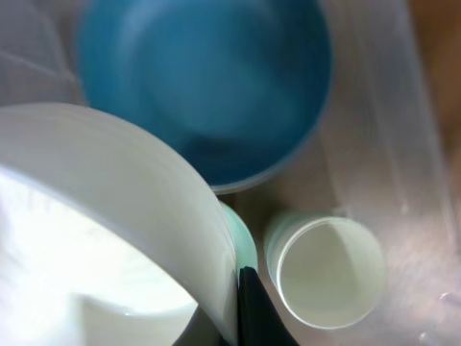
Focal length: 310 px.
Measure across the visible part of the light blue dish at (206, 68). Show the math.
Real span ≈ 19.9 cm
Edges: (85, 94), (326, 94)
Apparent span = 326 − 85 = 241 px
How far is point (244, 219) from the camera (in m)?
0.332
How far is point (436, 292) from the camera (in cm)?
36.1
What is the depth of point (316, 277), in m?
0.252
